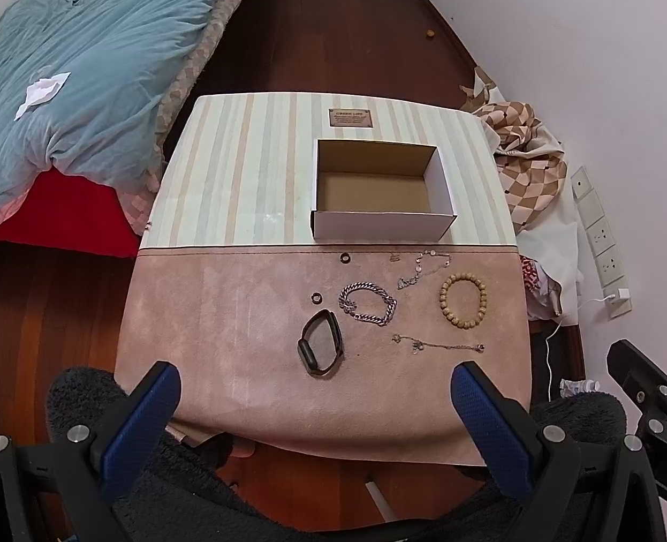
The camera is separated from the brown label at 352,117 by 21.2 inches.
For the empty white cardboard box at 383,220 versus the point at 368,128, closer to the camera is the empty white cardboard box at 383,220.
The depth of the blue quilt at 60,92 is 13.6 inches.
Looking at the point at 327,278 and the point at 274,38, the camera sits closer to the point at 327,278.
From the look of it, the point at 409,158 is 17.9 inches from the camera.
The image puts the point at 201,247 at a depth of 16.9 inches.
